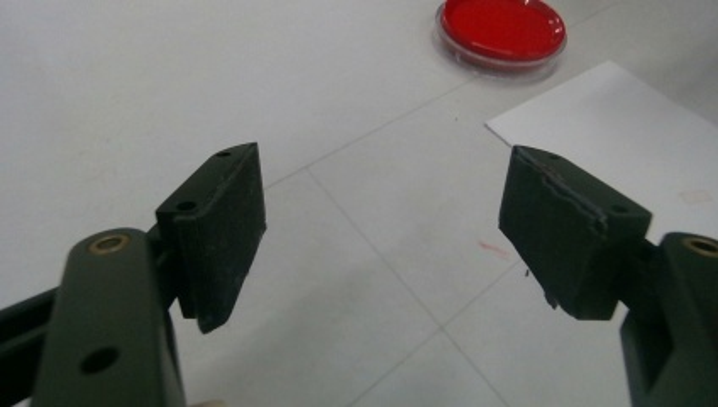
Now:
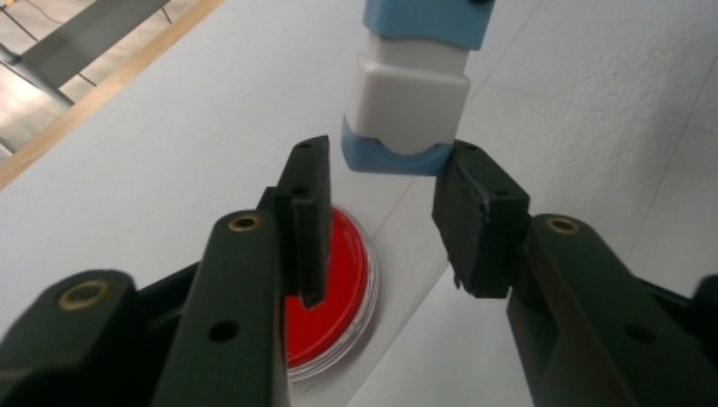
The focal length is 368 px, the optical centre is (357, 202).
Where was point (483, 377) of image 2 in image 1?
[623, 108]
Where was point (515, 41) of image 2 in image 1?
out of view
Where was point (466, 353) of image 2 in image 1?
[613, 97]
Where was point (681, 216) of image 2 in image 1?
out of view
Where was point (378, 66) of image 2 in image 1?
out of view
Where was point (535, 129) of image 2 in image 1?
[672, 23]
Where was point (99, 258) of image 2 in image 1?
out of view
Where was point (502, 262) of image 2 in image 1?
on the gripper
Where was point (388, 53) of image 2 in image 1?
out of view
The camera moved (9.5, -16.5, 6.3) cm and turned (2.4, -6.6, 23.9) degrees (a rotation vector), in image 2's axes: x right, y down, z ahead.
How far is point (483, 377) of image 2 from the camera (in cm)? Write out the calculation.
Same point in image 1: (623, 108)
Lens distortion: small
With the camera's turn undone = (623, 108) rotated by (-2.4, 6.6, -23.9) degrees = (622, 1)
Shift in y = 1 - 377 = -376 px
Pixels from centre = 1 - 202 = -201 px
Depth = (focal length × move down - pixels from centre × move ahead) / shift = (368 × (-16.5) - (-201) × 6.3) / (-376) = (-6072 - (-1266.3)) / (-376) = -4805.7 / (-376) = 12.8 cm
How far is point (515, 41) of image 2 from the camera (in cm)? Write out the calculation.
Same point in image 1: out of view, so can't triangulate
Depth ≈ 21.3 cm
